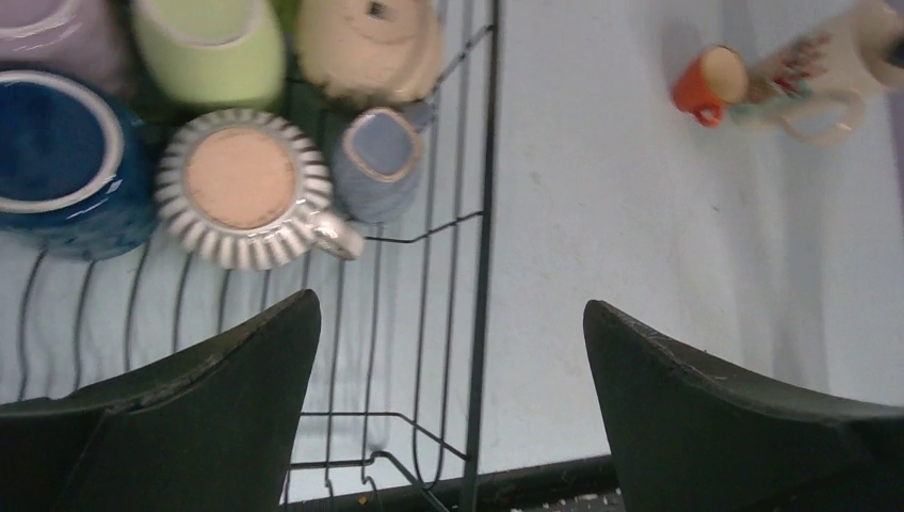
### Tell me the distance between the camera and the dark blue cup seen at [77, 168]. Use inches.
8.7

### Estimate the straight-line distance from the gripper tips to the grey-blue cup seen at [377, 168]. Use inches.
5.8

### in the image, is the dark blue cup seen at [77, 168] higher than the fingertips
Yes.

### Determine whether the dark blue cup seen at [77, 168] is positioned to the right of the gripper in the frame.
No.

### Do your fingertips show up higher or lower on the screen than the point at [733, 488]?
Higher.

